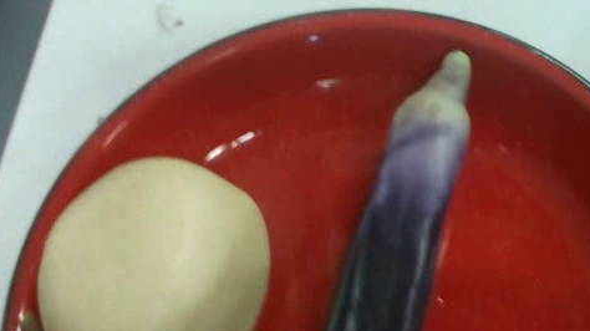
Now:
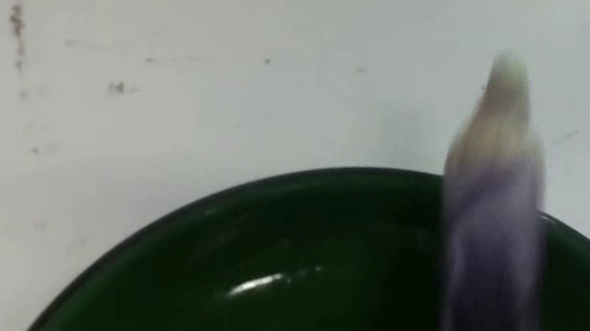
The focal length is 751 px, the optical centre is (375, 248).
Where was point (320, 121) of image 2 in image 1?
out of view
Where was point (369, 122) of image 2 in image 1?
out of view
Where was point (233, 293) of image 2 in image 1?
out of view
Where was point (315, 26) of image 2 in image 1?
out of view
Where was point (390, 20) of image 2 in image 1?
out of view
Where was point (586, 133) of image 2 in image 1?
out of view
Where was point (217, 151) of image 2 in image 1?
out of view
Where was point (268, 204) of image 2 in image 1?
out of view
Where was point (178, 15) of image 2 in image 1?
out of view
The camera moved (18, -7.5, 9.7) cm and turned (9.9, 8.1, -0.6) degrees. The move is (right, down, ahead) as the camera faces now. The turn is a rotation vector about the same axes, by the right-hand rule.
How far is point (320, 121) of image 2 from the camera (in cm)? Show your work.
Same point in image 1: out of view, so can't triangulate
Depth by eye ≈ 30.5 cm
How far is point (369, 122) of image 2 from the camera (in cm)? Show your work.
Same point in image 1: out of view, so can't triangulate
Depth by eye ≈ 30.6 cm
